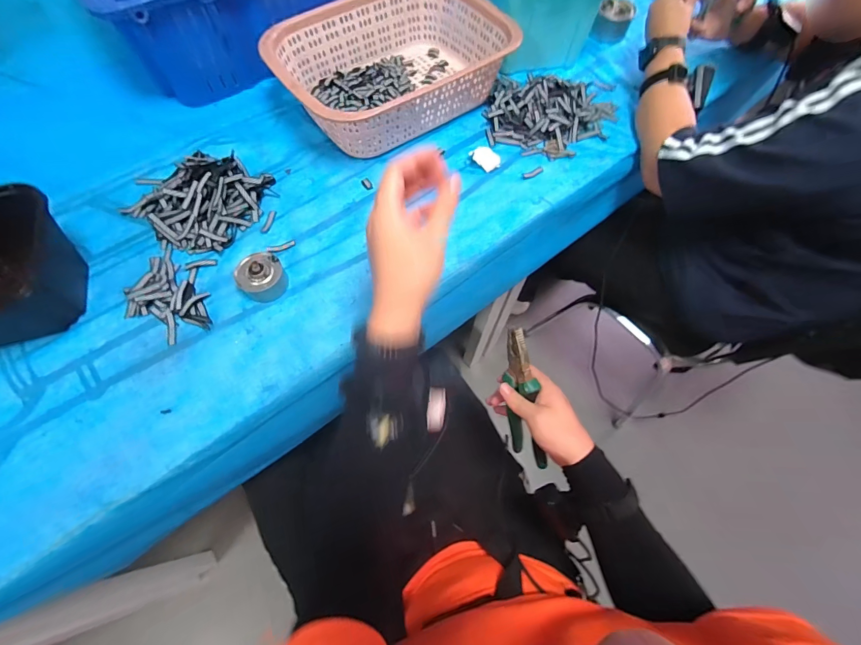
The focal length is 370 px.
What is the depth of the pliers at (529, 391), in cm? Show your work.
Edge pixels: (520, 327), (538, 467)
Real span across the view ~ 18.9 cm
Span in the image = sqrt((538 - 520)**2 + (467 - 327)**2) = 141 px
Depth = focal length * real span / span in the image = 370 * 18.9 / 141 = 49.6 cm
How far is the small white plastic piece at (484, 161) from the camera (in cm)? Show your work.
Edge pixels: (474, 148), (497, 168)
Real span across the view ~ 4.7 cm
Span in the image = sqrt((497 - 474)**2 + (168 - 148)**2) = 30 px
Depth = focal length * real span / span in the image = 370 * 4.7 / 30 = 58.0 cm
